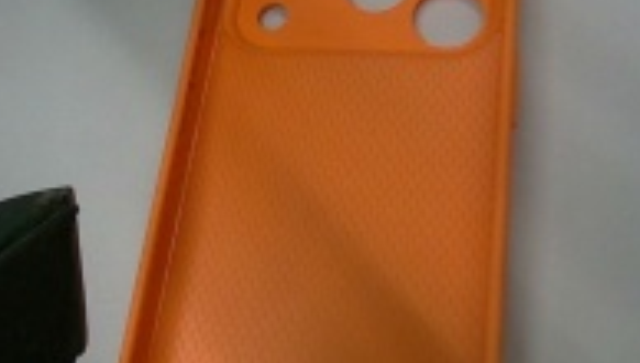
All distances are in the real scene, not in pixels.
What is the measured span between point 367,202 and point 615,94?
0.060m

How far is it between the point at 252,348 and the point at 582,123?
8.6cm

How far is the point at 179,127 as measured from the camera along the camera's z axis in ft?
0.542

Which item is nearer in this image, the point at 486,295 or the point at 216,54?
the point at 486,295

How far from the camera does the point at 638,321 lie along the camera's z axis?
13.9 centimetres

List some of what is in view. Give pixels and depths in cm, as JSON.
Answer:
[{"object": "case", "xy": [331, 226], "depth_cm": 15.6}]

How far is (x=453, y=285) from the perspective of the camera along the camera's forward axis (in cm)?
14.6

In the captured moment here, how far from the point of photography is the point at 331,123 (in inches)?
6.50

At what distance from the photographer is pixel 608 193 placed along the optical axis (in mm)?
149

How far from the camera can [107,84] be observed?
0.188 m

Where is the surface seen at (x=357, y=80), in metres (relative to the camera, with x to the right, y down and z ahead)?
(0.009, -0.024, 0.167)

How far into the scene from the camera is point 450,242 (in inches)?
5.87

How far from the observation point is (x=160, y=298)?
0.158 metres

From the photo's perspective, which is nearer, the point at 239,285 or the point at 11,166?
the point at 239,285

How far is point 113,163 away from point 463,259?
0.088 m

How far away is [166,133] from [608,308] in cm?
10.9

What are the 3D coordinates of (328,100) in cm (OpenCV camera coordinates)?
(0.2, -1.9, 16.7)
